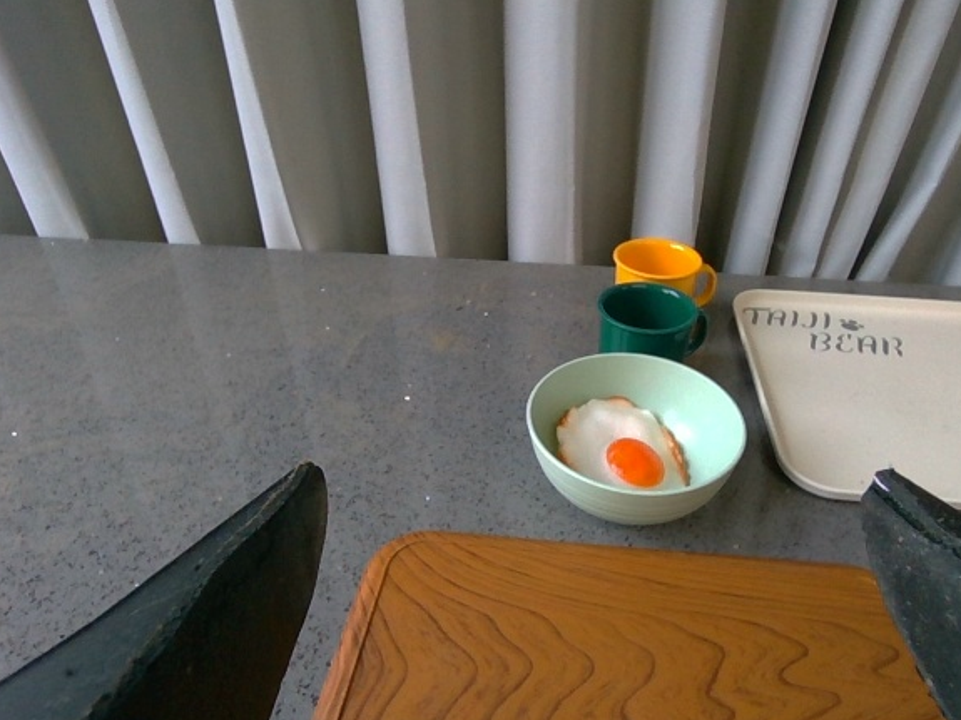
Operator: what's the in-plane offset to the wooden board at [475, 637] from the tool tip's line
Robot: 34 mm to the left and 209 mm down
Operator: What forward distance along the gripper's axis separates the fingertips from the wooden board at [475, 637]?
Robot: 128 mm
